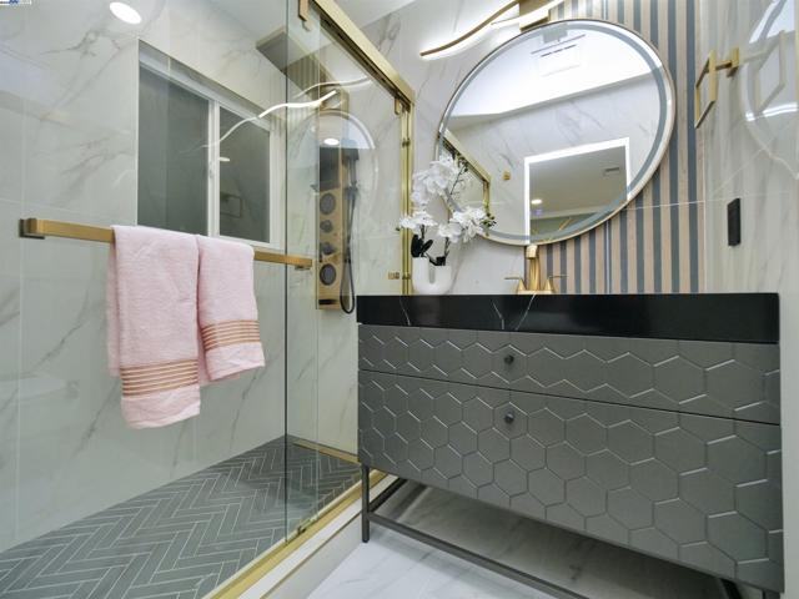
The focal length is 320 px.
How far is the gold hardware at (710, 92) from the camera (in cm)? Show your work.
Endpoints: (739, 49), (694, 118)
True size ~ 21.8 cm
Apparent size = sqrt((739 - 694)**2 + (118 - 49)**2) = 82 px
Depth = focal length * true size / apparent size = 320 * 21.8 / 82 = 85.1 cm
